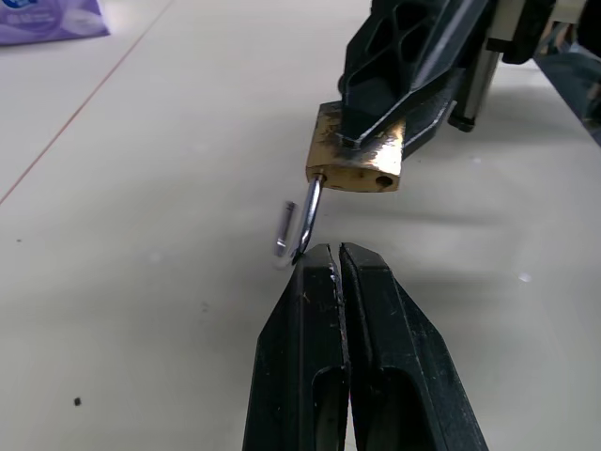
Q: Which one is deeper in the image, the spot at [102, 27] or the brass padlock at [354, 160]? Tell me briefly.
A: That would be the spot at [102, 27].
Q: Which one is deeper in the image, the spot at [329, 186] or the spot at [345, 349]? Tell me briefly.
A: That would be the spot at [329, 186].
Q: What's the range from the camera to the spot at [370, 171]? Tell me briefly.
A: It's about 9.1 centimeters away.
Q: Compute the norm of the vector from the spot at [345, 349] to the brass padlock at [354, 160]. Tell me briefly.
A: Just about 4.8 centimeters.
